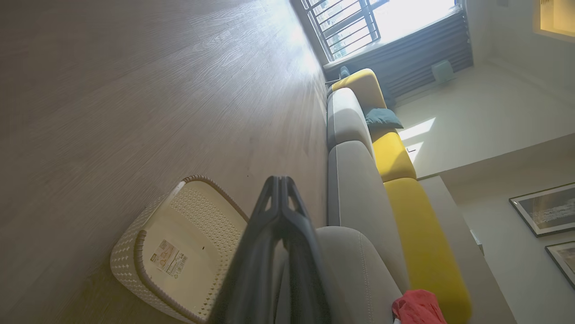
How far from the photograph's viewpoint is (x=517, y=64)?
2.58 meters

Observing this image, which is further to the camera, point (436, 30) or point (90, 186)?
point (436, 30)

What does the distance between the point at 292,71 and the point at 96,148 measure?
1686 mm

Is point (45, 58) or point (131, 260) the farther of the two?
point (45, 58)

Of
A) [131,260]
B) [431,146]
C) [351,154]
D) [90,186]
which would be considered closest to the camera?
[131,260]

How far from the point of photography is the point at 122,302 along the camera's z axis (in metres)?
0.39

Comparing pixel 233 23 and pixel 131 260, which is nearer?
pixel 131 260

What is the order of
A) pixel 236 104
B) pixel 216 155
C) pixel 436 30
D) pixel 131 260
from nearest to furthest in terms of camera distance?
1. pixel 131 260
2. pixel 216 155
3. pixel 236 104
4. pixel 436 30

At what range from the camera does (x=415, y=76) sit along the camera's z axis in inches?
131.95

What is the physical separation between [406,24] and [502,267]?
3.28 m

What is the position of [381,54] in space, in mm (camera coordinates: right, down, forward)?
(1452, -1538, 3274)

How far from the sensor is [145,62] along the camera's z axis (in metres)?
0.62

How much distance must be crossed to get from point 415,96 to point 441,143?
1251 millimetres

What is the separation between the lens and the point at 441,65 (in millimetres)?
3088

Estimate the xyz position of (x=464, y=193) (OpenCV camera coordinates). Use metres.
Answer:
(1.792, 0.376, 2.136)

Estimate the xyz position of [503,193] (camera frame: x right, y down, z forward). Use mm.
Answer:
(2012, 345, 1927)

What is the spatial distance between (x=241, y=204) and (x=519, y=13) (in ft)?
12.04

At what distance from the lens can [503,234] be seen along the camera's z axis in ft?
5.60

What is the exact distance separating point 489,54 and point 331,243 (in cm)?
392.3

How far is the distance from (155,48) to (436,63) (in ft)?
12.52

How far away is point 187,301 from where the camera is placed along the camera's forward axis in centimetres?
48.8

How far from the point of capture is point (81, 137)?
430 mm

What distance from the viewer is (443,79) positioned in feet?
10.41
